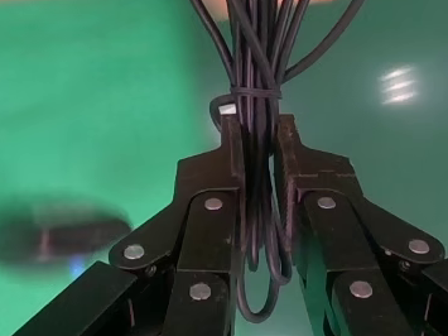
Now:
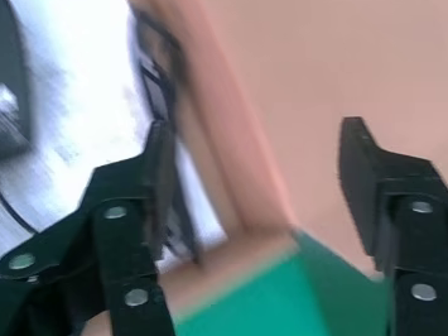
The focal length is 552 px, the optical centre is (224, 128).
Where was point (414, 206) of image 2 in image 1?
on the gripper
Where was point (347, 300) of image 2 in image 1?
[213, 63]
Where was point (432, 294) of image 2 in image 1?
on the gripper
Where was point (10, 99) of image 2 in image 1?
out of view
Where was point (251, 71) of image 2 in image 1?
out of view
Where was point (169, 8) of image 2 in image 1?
out of view
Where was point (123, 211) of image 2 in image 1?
on the gripper
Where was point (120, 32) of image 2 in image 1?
out of view
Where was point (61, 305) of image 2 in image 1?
on the gripper
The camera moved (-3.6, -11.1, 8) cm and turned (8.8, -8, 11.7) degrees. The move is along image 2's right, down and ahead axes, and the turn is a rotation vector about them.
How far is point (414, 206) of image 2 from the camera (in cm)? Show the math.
In image 1: it moves with the camera, so can't triangulate
Estimated depth ≈ 11.6 cm
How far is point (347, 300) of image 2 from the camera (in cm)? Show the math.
In image 1: (213, 63)
Lens distortion: small
Without the rotation = (213, 63) rotated by (-8.8, 8, -11.7) degrees = (285, 143)
Parallax in y = 143 - 300 = -157 px
Pixels from centre = 143 - 128 = 15 px
Depth = (focal length × move down - pixels from centre × move ahead) / parallax = (552 × (-11.1) - 15 × 8) / (-157) = (-6127.2 - 120) / (-157) = -6247.2 / (-157) = 39.8 cm
